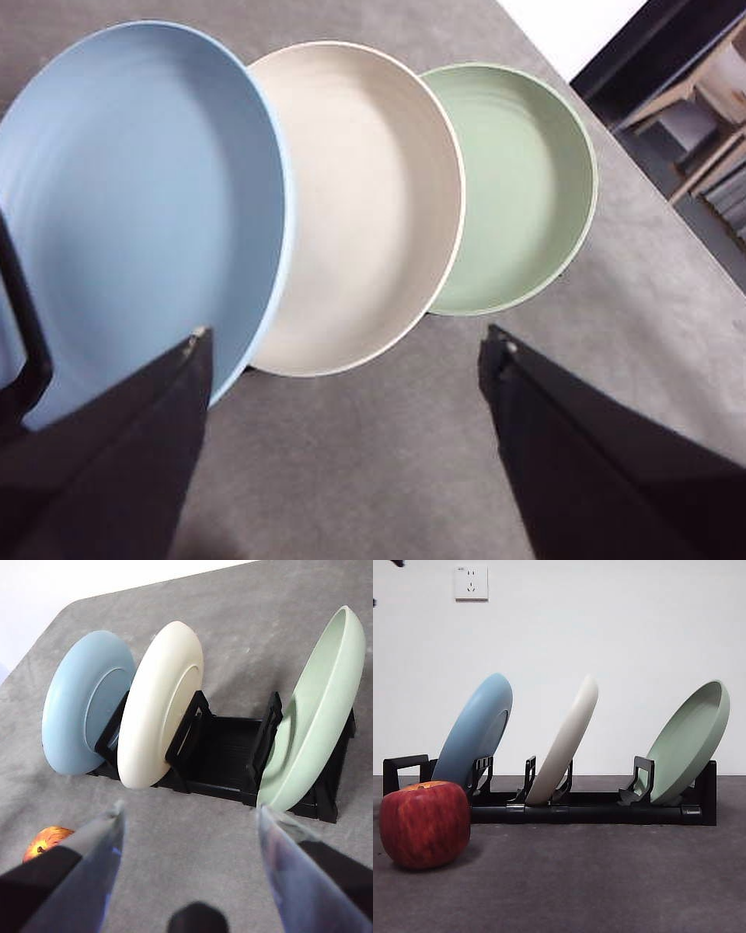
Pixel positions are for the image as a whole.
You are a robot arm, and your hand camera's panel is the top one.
- nearest fingertip candidate the cream-white plate at (359, 202) vs the pale green plate at (513, 180): The cream-white plate
- the blue plate at (129, 208) lateral side: Left
